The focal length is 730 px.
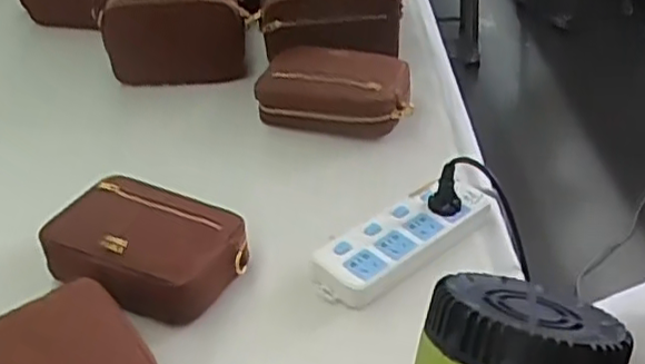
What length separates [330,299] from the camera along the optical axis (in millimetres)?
688

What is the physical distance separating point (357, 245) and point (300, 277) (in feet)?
0.21

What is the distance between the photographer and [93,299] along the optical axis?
2.027ft

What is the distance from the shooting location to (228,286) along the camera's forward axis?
0.70 m

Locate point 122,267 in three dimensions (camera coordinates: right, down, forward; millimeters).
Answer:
(-180, 77, 657)

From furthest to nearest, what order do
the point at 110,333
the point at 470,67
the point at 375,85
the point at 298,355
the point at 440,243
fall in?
the point at 470,67 → the point at 375,85 → the point at 440,243 → the point at 298,355 → the point at 110,333

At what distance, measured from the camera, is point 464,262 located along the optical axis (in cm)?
73.9

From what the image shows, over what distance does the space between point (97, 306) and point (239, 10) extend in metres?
0.47

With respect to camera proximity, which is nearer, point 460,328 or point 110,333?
point 460,328

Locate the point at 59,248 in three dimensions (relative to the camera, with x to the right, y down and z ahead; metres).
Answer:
(-0.250, 0.064, 0.695)

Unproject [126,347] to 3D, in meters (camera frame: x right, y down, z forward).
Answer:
(-0.155, 0.131, 0.573)

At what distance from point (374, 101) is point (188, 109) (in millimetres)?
254

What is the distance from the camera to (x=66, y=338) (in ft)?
1.90

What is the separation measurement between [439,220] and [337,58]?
264mm

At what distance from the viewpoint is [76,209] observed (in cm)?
71.6

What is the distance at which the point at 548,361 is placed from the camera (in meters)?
0.23

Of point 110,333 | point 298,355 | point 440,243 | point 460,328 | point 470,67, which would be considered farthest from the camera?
point 470,67

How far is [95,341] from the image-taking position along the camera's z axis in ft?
1.88

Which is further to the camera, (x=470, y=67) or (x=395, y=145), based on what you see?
(x=470, y=67)

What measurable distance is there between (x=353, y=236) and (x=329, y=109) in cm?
20.1

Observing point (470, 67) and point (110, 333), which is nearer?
point (110, 333)

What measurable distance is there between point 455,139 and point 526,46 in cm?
145.0

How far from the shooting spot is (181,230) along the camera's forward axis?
0.69 m
